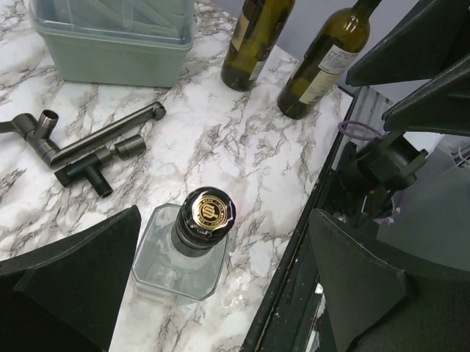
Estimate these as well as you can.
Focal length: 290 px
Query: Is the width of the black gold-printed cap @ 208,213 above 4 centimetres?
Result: no
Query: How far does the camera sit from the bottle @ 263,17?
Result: It's roughly 44.6 centimetres from the lens.
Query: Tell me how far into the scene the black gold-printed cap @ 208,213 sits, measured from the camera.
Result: It's 14.7 centimetres away.
